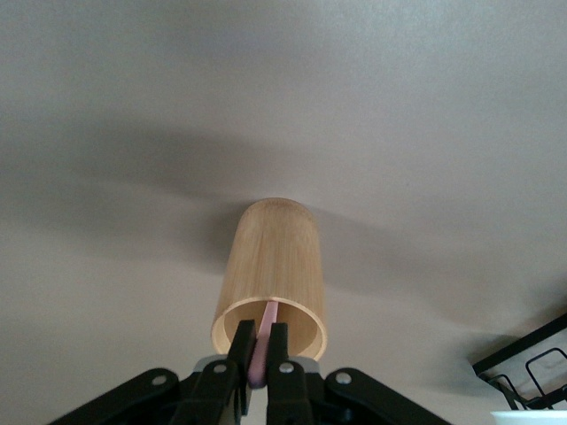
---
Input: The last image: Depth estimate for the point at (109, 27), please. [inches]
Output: ~9.5 inches
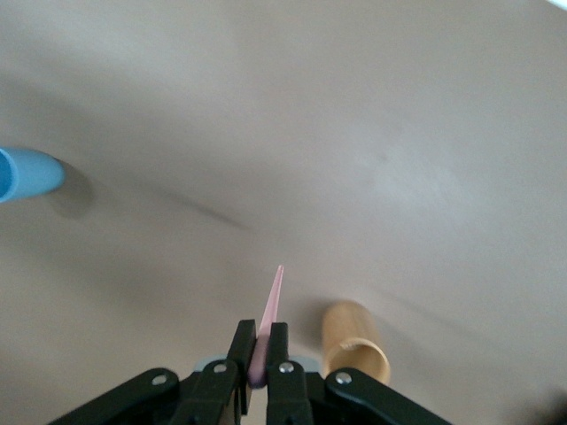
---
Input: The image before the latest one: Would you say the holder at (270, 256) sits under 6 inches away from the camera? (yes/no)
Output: No
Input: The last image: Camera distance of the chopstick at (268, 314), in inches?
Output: ~7.3 inches
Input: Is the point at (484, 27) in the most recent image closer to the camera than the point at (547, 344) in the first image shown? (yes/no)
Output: No
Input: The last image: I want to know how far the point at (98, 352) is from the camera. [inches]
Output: ~23.4 inches
